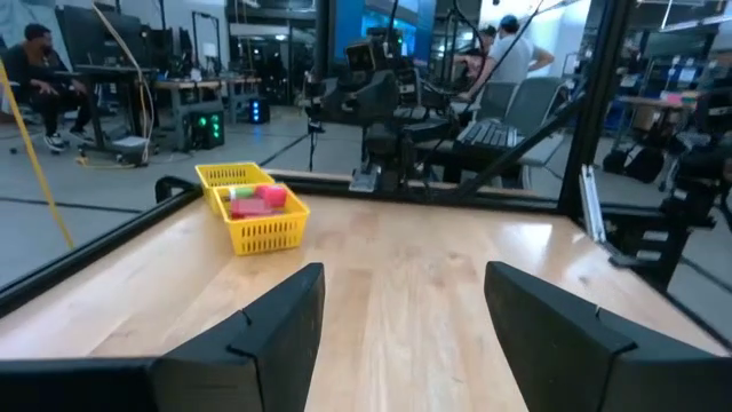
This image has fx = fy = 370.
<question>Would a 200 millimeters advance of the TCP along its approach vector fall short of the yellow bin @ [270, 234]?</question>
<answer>Yep.</answer>
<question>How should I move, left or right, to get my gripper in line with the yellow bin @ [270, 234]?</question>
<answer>For the yellow bin @ [270, 234], it's left.</answer>
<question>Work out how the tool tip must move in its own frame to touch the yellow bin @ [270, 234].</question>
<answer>It's 143 millimeters to the left, 143 millimeters down and 356 millimeters forward in the gripper's frame.</answer>
